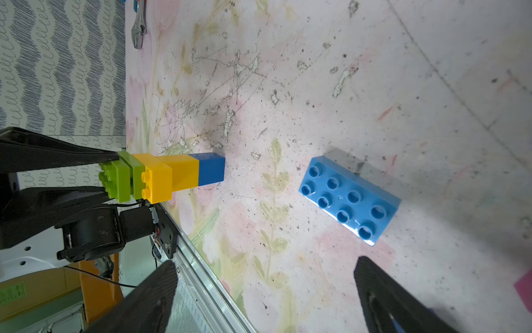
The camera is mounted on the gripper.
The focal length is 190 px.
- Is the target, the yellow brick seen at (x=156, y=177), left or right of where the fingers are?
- Left
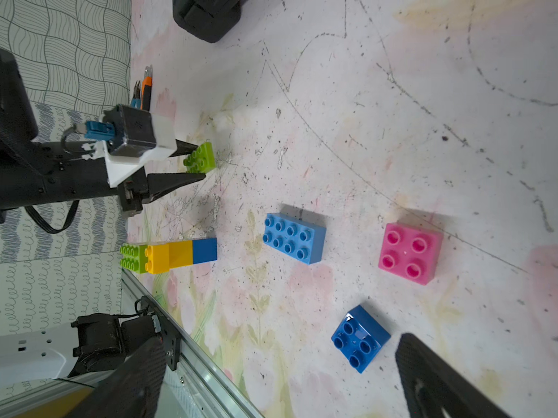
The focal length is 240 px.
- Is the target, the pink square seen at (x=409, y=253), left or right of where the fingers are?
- Right
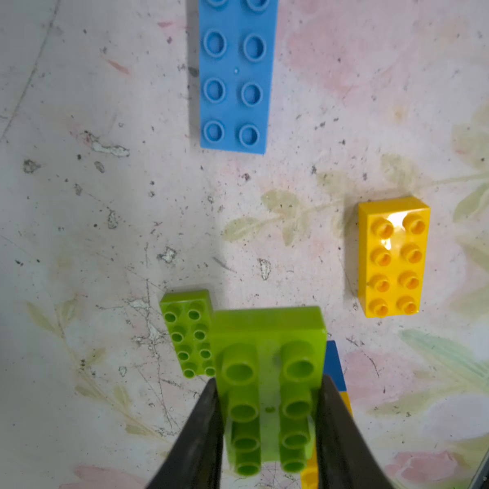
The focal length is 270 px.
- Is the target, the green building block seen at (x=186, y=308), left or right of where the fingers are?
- Left
